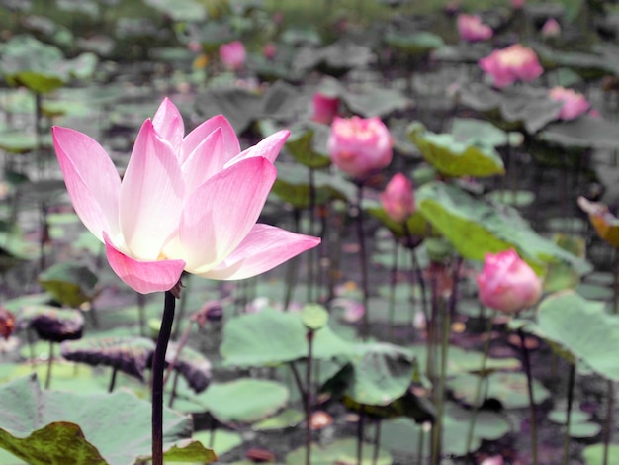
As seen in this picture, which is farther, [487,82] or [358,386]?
[487,82]

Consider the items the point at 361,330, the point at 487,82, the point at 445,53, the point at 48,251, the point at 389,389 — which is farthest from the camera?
the point at 445,53

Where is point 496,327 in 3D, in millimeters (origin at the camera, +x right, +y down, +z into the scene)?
(411, 209, 1820)

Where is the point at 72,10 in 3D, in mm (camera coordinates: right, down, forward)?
(-1395, -1308, 4887)

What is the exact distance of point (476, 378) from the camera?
1547 mm

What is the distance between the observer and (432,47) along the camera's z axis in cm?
306

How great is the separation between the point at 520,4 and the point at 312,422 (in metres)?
2.50

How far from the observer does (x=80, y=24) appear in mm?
4965

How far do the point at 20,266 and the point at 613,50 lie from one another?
1.92 m

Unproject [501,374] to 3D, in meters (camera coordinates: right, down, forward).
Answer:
(0.37, 0.27, 1.60)

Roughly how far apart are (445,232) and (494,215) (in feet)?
0.29

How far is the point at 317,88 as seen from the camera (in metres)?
2.05

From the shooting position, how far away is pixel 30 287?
186 centimetres

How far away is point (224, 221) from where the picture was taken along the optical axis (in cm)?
49

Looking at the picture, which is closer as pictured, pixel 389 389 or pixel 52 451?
pixel 52 451

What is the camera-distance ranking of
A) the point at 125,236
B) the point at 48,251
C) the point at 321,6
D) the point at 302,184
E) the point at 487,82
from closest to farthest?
the point at 125,236
the point at 302,184
the point at 48,251
the point at 487,82
the point at 321,6

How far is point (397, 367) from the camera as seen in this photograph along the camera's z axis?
1054mm

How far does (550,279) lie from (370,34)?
2.43m

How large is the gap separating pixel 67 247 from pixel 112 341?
4.71 ft

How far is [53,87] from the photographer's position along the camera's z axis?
1799 mm

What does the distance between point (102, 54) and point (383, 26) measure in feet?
4.32

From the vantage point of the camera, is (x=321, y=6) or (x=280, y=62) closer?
(x=280, y=62)

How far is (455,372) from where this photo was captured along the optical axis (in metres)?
1.55
